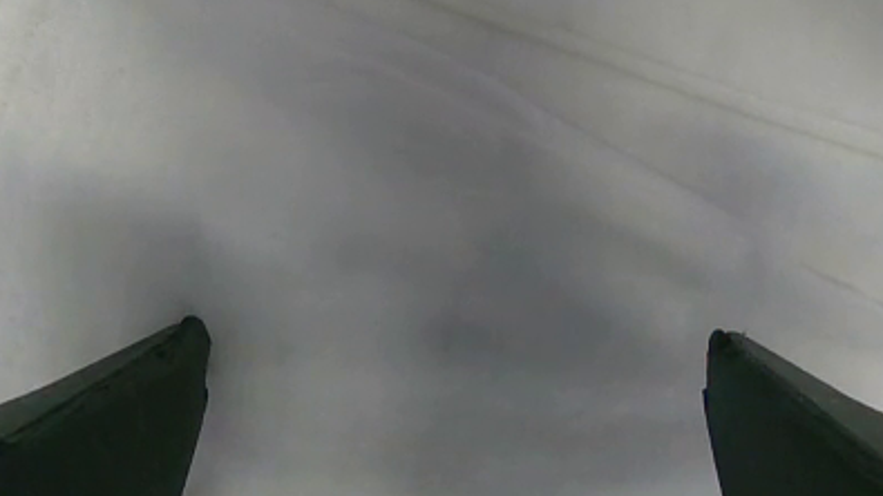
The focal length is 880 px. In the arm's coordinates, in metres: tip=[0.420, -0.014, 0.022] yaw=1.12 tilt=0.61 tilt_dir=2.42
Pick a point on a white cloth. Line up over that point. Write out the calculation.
White cloth: pixel (472, 52)
Where the gripper would land: (443, 322)
Gap right in the image ≈ 0.005 m
Gap up in the image ≈ 0.048 m
Image right, in the arm's axes = (cos(yaw), sin(yaw)) = (cos(1.12), sin(1.12)) = (0.436, 0.900)
Image up, in the arm's axes = (-sin(yaw), cos(yaw)) = (-0.900, 0.436)
Move = gap right × image right + gap up × image up = 0.005 × (0.436, 0.900) + 0.048 × (-0.900, 0.436) = (-0.041, 0.025) m
Target = tip + move = (0.420, -0.014) + (-0.041, 0.025) = (0.379, 0.011) m
Length of the move = √((-0.041)² + 0.025²) = 0.048 m
Already lined up (within 0.02 m)? 0.048 ≥ 0.02, so no
